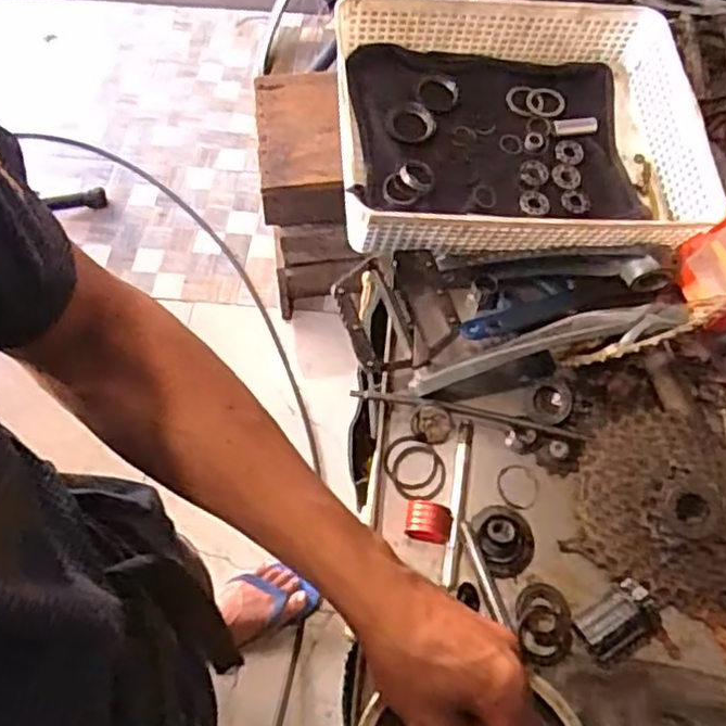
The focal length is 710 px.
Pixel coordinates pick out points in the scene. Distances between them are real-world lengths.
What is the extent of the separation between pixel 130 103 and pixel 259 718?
1522 millimetres

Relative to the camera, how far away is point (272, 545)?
443mm

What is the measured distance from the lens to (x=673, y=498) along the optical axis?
515 millimetres

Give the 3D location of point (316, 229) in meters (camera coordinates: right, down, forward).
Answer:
(-0.091, -0.275, 1.403)

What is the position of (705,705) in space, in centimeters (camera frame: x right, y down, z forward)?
(22.6, 21.7, 50.9)

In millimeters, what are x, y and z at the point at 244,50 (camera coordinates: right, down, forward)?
(-349, -931, 1989)

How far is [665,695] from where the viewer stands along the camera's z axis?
1.693 ft

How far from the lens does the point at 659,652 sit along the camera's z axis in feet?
1.748

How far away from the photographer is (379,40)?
67.4cm

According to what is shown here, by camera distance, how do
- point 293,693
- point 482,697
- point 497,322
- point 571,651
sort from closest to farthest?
point 482,697, point 571,651, point 497,322, point 293,693

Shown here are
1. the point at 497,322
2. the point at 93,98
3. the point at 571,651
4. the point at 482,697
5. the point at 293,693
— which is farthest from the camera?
the point at 93,98

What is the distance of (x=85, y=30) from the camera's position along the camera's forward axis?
1.959m

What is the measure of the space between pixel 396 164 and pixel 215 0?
6.041ft

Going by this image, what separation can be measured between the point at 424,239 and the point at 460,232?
0.031m

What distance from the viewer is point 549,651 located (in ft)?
1.748

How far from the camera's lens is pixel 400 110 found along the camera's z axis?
0.681m

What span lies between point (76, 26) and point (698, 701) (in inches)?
85.13

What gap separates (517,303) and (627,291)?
107mm

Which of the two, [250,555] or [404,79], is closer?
[404,79]

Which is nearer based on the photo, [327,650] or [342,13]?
[342,13]

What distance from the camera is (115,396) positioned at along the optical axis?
0.421 meters

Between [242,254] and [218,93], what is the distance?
0.545 m

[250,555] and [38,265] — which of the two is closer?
[38,265]
